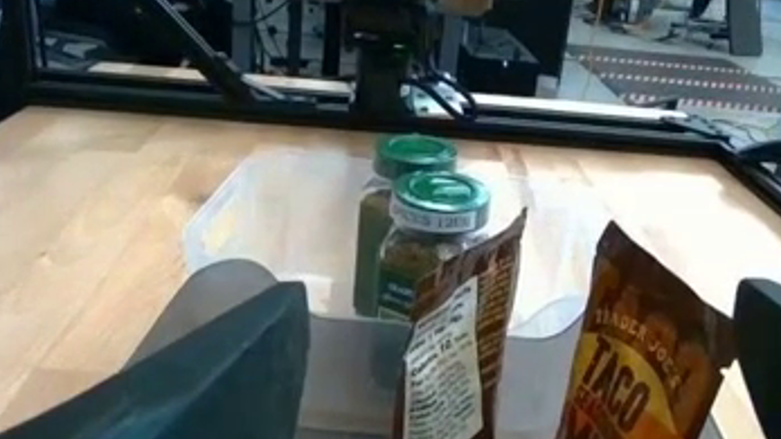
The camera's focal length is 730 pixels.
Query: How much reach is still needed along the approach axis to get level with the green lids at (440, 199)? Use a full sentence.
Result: To be level with the green lids at (440, 199), the gripper must still advance 0.207 m.
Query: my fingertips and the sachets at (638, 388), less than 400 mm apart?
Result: yep
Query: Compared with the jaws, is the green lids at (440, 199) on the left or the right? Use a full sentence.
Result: The green lids at (440, 199) is positioned to the gripper's left.
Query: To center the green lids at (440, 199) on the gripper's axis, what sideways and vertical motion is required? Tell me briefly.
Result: It's 0.019 m to the left and 0.063 m down.
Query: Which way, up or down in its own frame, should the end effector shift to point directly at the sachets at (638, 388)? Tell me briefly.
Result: It's down.
